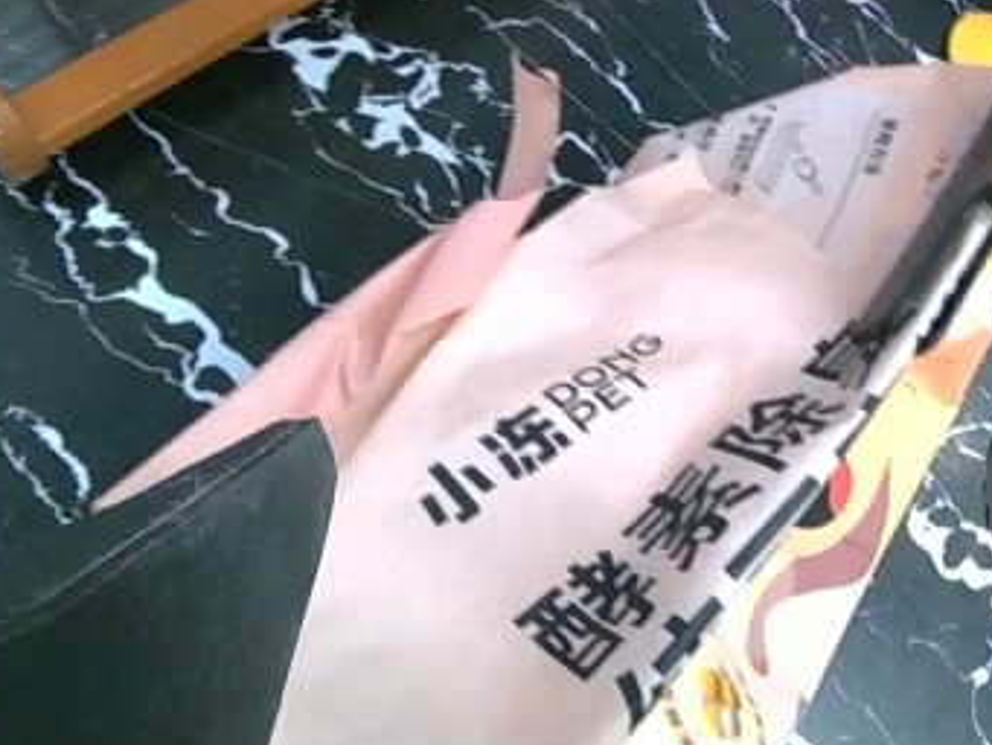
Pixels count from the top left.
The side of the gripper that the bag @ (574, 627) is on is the left.
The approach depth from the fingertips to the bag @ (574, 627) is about 0.9 cm.
